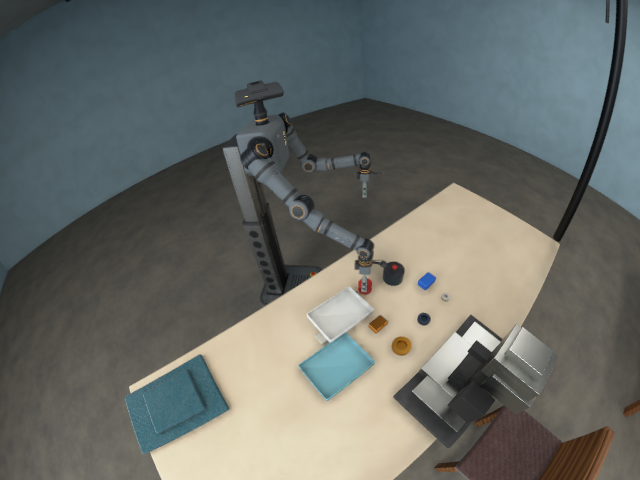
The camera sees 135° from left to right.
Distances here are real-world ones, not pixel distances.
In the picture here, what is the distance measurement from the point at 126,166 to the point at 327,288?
4.959 m

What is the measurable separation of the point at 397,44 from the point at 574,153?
451.4 cm

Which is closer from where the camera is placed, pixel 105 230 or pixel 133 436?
pixel 133 436

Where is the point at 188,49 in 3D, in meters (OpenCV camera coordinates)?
(-2.417, -3.501, 3.738)

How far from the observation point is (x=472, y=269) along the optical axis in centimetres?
135.7

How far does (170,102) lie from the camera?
4.116 meters

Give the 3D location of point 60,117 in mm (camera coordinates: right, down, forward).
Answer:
(-4503, -2126, 2832)

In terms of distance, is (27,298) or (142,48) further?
(142,48)

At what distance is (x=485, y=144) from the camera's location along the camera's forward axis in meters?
4.260

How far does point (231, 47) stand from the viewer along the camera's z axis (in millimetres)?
4197

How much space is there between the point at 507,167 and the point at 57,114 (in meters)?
7.707

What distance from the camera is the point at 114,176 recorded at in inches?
161.28

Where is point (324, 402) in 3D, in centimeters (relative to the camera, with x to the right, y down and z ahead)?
(1.8, 64.9, 95.5)

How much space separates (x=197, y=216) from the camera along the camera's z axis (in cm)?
331.5

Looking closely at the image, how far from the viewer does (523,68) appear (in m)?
3.212

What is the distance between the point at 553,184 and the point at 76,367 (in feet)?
22.115

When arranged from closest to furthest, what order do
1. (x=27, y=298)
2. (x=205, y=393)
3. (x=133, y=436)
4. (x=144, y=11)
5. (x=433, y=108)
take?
1. (x=205, y=393)
2. (x=133, y=436)
3. (x=27, y=298)
4. (x=144, y=11)
5. (x=433, y=108)

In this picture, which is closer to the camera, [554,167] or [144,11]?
[144,11]

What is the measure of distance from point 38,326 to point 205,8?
5789mm

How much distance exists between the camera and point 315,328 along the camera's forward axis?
1.217 meters

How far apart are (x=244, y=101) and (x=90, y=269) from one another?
3.437 m

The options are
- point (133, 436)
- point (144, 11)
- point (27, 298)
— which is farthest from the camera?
point (144, 11)

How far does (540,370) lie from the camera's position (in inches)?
20.97
